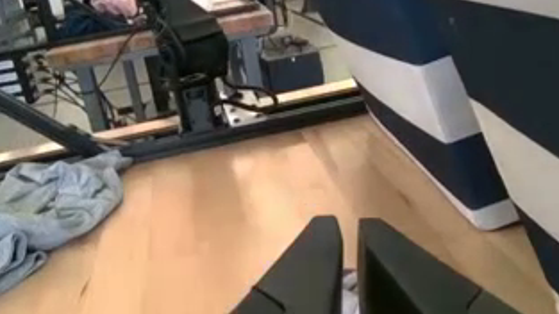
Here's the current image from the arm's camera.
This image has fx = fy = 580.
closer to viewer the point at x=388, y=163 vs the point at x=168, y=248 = the point at x=168, y=248
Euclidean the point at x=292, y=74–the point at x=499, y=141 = 253.5 cm
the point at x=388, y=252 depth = 8.8 cm
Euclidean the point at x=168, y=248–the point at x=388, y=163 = 25.8 cm
